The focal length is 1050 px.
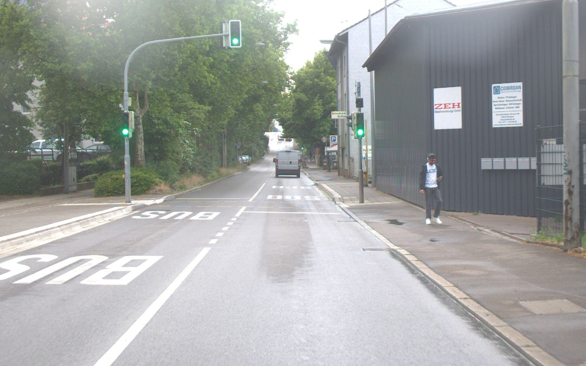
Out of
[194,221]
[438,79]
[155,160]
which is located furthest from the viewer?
[155,160]

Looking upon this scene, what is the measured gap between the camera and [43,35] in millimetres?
41429

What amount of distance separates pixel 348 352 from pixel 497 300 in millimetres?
3266

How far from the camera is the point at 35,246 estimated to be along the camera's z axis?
18.5 metres

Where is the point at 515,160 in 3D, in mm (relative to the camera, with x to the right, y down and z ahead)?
(6179, -611, 29091)

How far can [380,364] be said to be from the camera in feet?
26.7

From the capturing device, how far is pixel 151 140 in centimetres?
4691

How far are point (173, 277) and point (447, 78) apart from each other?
725 inches

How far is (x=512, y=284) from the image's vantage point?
12524 mm

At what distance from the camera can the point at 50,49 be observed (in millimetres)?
41268

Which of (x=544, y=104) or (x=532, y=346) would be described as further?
(x=544, y=104)

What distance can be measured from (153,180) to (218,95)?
2510 centimetres

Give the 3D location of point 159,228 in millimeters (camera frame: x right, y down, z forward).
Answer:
(-2967, 1018, 23357)

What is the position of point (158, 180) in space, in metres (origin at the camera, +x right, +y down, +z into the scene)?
(-5.64, -0.12, 44.19)

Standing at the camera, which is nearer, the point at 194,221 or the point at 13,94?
the point at 194,221

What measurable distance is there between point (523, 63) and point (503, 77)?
764mm

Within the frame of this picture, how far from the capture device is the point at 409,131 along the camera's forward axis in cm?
3804

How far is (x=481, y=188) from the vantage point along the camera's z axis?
1188 inches

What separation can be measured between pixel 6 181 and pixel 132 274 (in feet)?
120

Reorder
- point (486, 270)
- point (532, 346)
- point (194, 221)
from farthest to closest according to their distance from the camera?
point (194, 221) > point (486, 270) > point (532, 346)

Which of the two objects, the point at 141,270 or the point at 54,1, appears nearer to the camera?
the point at 141,270

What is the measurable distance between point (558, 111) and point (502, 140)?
2001mm

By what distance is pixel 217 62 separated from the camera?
55.1 m
